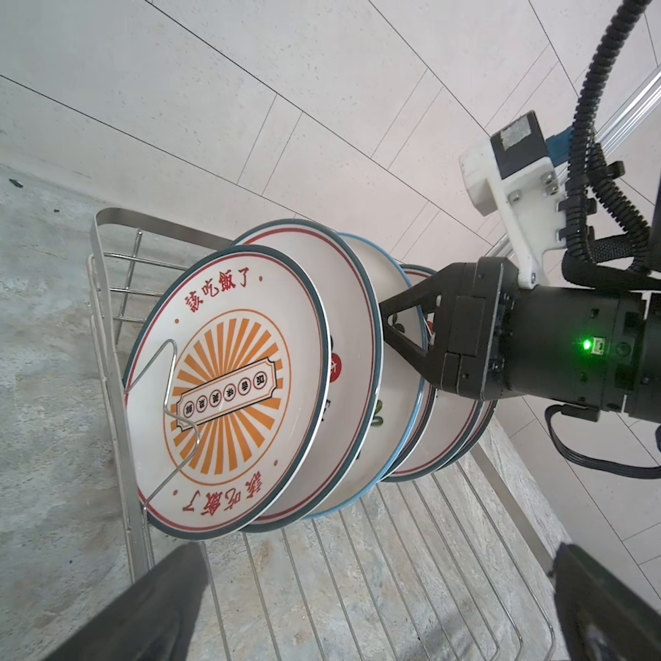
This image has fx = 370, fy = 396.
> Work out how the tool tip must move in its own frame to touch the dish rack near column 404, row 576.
3.0 centimeters to the right, then 25.9 centimeters down, then 17.0 centimeters forward
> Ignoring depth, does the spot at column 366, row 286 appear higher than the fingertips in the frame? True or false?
true
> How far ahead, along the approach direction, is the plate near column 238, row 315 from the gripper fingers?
18.6 centimeters
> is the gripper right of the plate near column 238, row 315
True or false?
true
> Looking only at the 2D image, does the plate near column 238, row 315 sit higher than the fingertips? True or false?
true
